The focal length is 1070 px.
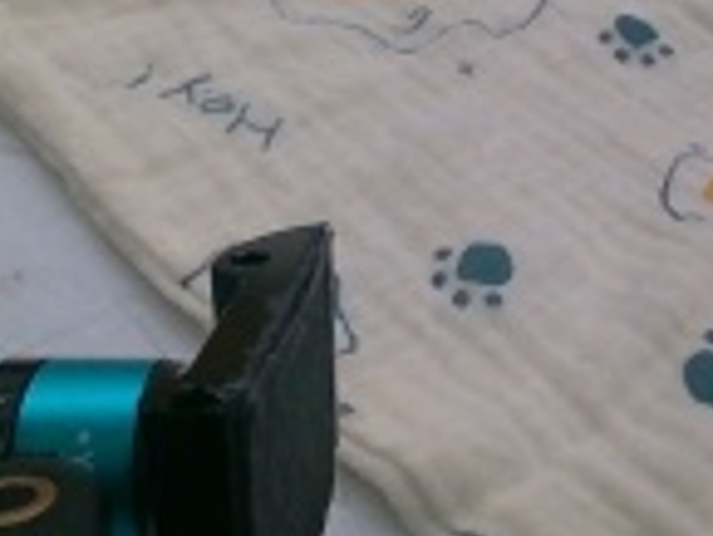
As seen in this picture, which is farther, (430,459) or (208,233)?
(208,233)

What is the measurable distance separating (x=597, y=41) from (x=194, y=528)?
7.61 inches

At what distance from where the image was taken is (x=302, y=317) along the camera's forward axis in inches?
3.47

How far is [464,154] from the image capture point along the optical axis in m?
0.21

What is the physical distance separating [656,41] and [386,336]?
0.11m

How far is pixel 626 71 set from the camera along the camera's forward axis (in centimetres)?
23.5

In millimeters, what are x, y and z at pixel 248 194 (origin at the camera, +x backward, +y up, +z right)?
(-200, 14, -19)

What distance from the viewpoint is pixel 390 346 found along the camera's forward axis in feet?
0.58

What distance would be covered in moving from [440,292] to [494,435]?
0.100 feet

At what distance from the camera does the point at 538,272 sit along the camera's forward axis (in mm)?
190

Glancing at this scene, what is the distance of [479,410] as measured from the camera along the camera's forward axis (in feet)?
0.55

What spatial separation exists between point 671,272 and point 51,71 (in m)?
0.13

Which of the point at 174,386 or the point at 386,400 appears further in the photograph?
the point at 386,400

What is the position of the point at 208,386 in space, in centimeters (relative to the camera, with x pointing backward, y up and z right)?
(-7.5, -0.8, -1.0)

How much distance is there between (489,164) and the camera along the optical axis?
8.25 inches

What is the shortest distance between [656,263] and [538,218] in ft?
0.08

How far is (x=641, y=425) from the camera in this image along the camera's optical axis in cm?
16.8

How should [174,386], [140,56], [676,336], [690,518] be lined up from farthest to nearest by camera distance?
[140,56] > [676,336] > [690,518] > [174,386]

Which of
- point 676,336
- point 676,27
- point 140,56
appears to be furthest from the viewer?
point 676,27

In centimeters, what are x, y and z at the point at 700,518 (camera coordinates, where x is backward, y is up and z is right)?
(-15.6, -3.8, 5.2)

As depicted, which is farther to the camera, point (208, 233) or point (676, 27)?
point (676, 27)

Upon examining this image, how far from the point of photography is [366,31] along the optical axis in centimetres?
23.9
